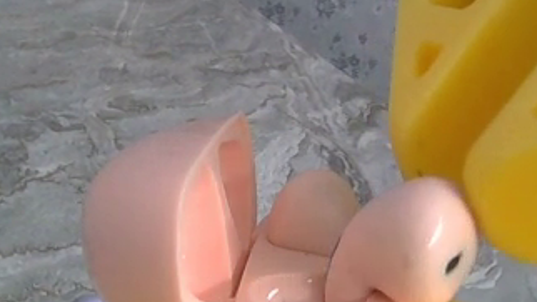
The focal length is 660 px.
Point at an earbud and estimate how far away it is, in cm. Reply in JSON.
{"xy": [402, 249], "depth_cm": 7.0}
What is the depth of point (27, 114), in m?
0.455
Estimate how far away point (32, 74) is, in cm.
49.0
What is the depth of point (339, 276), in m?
0.075
